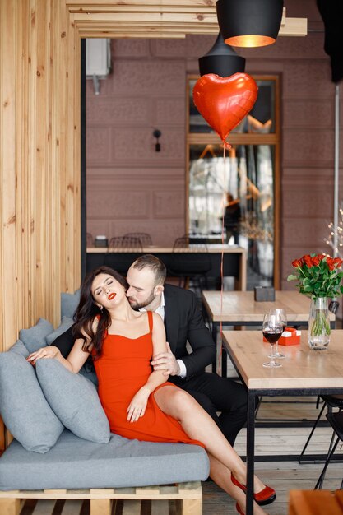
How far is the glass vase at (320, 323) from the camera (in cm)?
293.9
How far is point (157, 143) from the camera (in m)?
9.203
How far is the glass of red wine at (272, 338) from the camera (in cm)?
267.6
